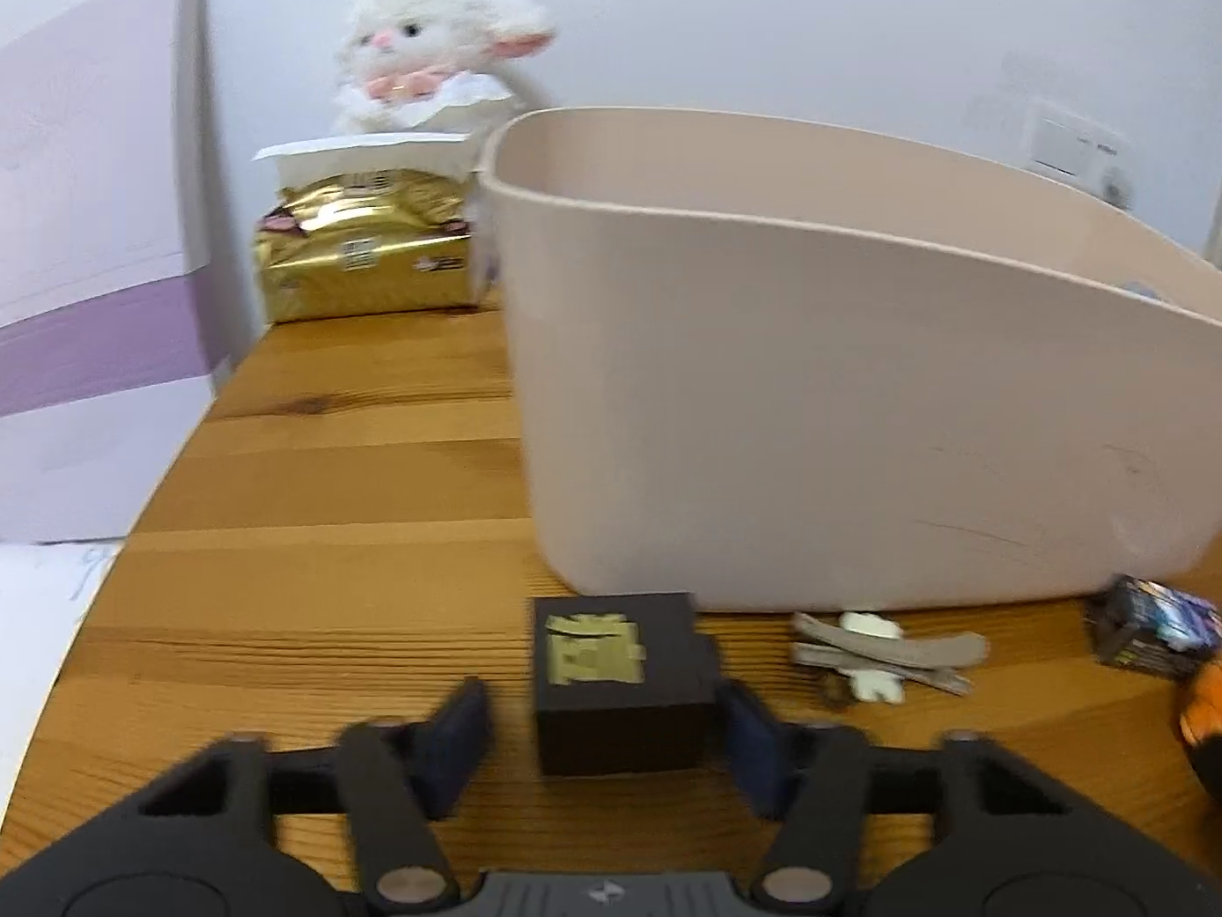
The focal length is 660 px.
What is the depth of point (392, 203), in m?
0.331
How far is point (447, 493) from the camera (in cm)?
23.4
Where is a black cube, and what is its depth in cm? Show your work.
Position in the image: (622, 670)
Edges: (533, 688), (718, 680)
Size in pixels = sqrt((718 - 533)^2 + (688 - 680)^2) = 185 px
Real size: about 3.9 cm
Depth = focal length * real size / size in pixels = 660 * 3.9 / 185 = 13.9 cm
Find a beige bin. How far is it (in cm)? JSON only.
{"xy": [813, 365], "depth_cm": 11.9}
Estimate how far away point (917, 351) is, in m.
0.115
